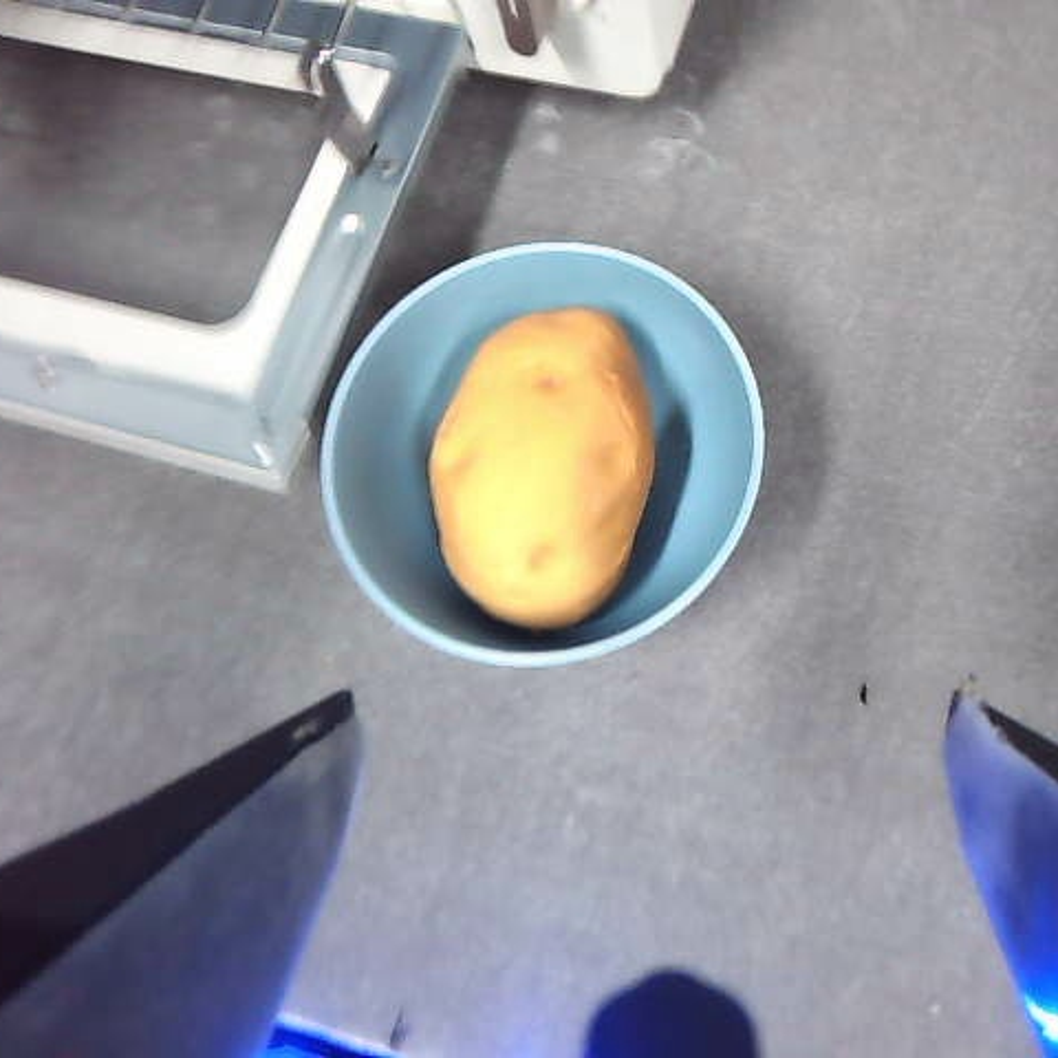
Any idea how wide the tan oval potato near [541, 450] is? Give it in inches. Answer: ~2.5 inches.
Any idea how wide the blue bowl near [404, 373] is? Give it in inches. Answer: ~4.7 inches.
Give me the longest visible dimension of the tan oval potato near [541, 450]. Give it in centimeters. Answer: ~9.0 centimeters.
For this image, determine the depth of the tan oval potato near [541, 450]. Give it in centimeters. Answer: ~26.6 centimeters.
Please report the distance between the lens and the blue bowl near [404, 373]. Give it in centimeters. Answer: ~29.6 centimeters.
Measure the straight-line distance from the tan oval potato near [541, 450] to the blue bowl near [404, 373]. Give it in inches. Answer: ~2.3 inches.
